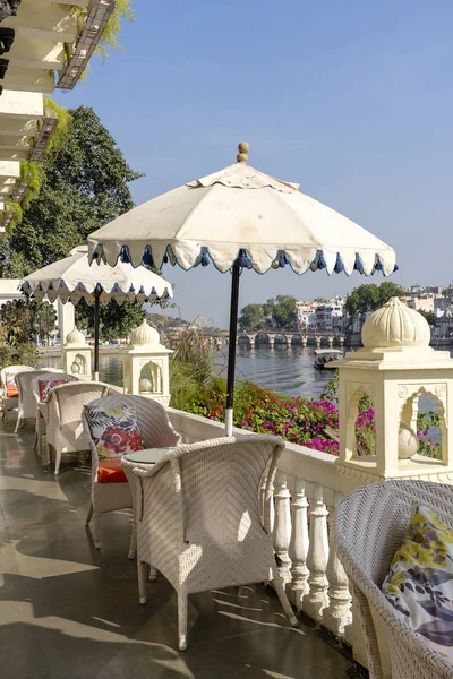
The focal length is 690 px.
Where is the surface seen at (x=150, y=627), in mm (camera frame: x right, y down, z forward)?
(-345, 1301, 3115)

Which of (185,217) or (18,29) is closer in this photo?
(185,217)

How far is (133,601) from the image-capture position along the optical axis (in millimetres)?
3404

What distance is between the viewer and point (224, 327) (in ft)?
14.1

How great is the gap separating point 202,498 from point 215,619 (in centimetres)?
60

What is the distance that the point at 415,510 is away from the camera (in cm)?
203

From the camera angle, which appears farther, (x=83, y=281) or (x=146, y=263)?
(x=83, y=281)

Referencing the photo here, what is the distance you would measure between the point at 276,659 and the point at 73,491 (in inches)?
129

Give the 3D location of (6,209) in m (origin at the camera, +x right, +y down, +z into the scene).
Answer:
(-3.11, -1.83, 9.73)

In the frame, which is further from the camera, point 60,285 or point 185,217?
point 60,285

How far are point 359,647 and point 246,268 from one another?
1.93 m

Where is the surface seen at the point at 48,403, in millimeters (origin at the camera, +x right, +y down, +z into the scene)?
(-1734, 622, 6711)

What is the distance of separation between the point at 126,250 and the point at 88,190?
71.6 ft

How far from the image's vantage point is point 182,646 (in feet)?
9.50

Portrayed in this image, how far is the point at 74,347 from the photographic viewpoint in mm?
10812

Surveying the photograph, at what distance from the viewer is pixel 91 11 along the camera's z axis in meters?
4.25

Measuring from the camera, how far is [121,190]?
2425 centimetres

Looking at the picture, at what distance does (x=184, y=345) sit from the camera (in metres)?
8.72

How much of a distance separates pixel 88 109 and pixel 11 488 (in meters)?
20.7

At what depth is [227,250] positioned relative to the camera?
9.37 ft

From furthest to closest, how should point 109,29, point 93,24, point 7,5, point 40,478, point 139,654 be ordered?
point 109,29, point 40,478, point 93,24, point 139,654, point 7,5

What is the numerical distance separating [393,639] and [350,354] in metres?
1.53

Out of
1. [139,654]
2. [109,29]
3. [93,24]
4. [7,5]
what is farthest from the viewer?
[109,29]
